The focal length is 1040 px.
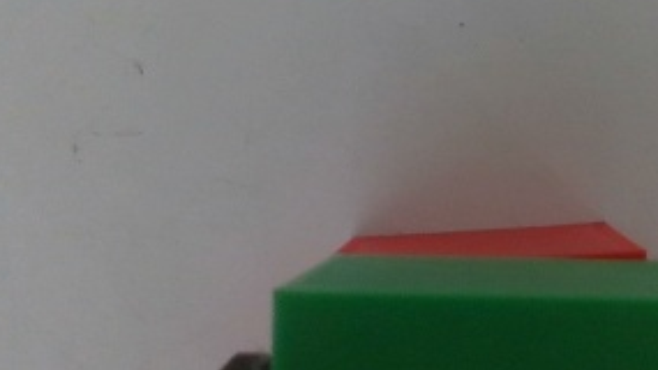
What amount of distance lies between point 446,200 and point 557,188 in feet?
0.070

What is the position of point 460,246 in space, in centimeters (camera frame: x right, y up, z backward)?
(2.5, -1.2, -19.6)

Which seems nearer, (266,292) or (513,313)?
(513,313)

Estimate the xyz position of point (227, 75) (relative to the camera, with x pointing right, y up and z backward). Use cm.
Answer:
(-1.9, 2.1, -20.3)

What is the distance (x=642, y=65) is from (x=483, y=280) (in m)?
0.082

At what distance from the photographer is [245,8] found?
20.1 cm

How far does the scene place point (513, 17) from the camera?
0.196m

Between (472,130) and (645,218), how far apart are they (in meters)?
0.037

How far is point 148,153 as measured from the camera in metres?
0.205

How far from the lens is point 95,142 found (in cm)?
20.6

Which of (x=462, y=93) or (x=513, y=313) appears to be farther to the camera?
(x=462, y=93)

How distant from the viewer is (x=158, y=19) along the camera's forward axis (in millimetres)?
203

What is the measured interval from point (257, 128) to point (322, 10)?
26 millimetres

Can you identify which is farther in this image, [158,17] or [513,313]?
[158,17]

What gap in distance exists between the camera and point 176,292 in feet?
0.678

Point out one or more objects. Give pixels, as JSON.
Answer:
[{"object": "red cube", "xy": [499, 243]}]

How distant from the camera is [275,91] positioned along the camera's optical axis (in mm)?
202

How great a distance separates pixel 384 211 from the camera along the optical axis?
20.1 cm
